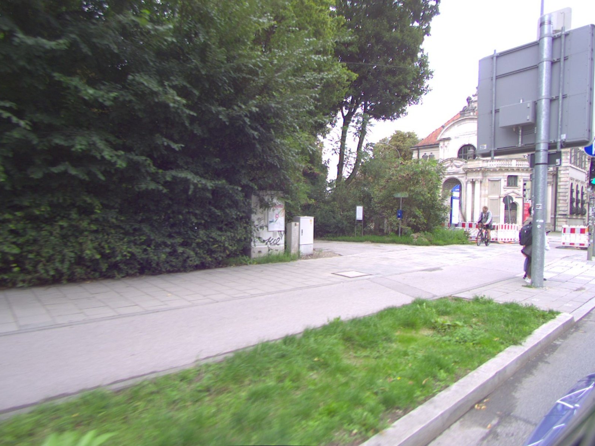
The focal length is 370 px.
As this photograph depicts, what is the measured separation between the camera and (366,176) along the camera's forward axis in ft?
72.0

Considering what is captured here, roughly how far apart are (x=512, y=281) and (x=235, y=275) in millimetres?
5973

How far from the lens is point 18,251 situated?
5.77 meters

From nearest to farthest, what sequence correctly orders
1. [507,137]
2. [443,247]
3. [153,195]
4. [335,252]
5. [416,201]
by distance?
1. [153,195]
2. [507,137]
3. [335,252]
4. [443,247]
5. [416,201]

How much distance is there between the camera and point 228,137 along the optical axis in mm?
9127

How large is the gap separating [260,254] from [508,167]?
42955 mm

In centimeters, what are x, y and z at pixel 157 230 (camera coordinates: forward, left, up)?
(775, 302, -17)

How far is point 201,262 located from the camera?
8.33 metres

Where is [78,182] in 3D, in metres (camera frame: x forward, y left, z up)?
(6.53, 4.03, 0.72)

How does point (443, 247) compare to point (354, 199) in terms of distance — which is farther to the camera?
point (354, 199)

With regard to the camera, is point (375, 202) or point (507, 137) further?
point (375, 202)

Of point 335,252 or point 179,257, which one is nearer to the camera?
point 179,257

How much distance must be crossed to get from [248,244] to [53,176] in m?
4.96

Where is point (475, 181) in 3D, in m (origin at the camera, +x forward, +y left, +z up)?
(46.17, -21.45, 4.81)

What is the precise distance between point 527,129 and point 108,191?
9044 millimetres

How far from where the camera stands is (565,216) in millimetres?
47125

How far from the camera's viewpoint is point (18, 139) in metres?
5.45

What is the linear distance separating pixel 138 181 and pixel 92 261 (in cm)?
168

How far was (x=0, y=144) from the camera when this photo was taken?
5.49 m

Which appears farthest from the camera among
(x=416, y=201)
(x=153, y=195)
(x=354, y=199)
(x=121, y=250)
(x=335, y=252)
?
(x=354, y=199)

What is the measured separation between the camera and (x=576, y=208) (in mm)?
49139

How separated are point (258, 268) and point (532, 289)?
5.61m

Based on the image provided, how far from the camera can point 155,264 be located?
7635 millimetres
